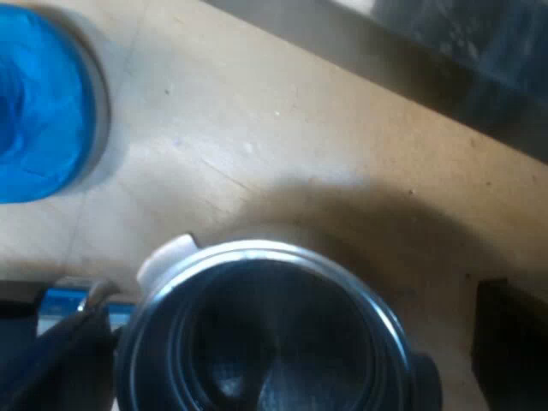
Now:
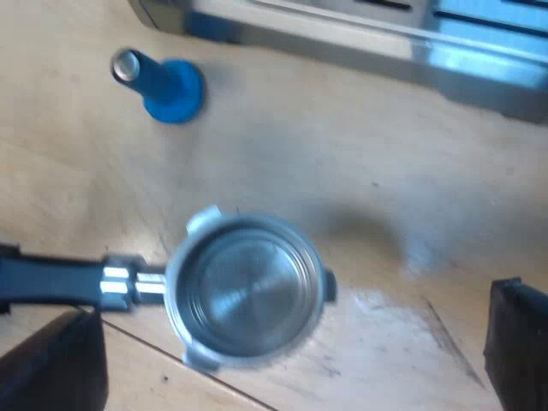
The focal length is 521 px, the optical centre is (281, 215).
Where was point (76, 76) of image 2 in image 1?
out of view
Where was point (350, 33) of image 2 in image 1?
out of view
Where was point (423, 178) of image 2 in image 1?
out of view
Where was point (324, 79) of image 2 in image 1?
[469, 164]
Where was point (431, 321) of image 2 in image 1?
out of view
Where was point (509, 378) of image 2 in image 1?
on the gripper
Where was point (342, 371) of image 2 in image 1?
out of view
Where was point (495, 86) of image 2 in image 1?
out of view
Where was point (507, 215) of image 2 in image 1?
out of view
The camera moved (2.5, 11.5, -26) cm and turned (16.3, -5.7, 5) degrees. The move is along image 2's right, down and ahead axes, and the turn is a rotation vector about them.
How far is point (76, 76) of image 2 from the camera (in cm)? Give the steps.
Same point in image 1: out of view, so can't triangulate
Estimated depth ≈ 44.3 cm
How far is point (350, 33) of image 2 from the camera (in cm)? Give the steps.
Same point in image 1: out of view, so can't triangulate
Estimated depth ≈ 31.5 cm
